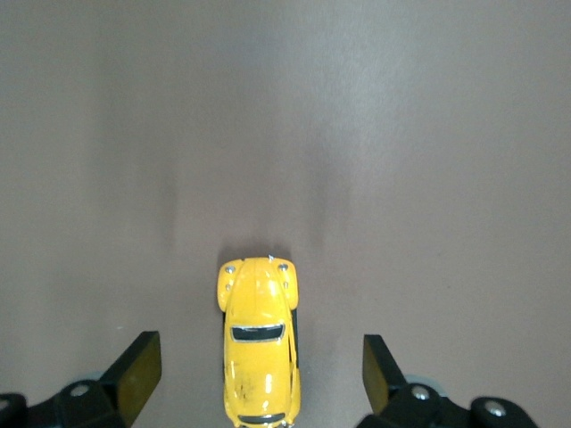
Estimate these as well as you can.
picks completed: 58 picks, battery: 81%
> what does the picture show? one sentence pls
A top-down view of a small yellow toy car on a bare greyish surface, with an open black gripper's fingers on either side.
> What's the z-distance of the spot at (393, 170) from the camera in cm? Leave out the unit.
22
> Looking at this photo, would you say the car @ (259, 353) is nearer to the camera than the spot at (515, 220)? Answer yes or no.
Yes.
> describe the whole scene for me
A yellow toy car sits on a plain grey-brown surface, near the bottom of the view and between two black gripper fingers. The car has rounded fenders and dark windows, and its nose points toward the top of the image. The rest of the surface is empty apart from some soft shadows and a faint sheen of light.
> Compute the depth of the spot at (395, 130) in camera coordinates. [cm] Leave out the unit.
22
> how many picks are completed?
58 picks are completed.
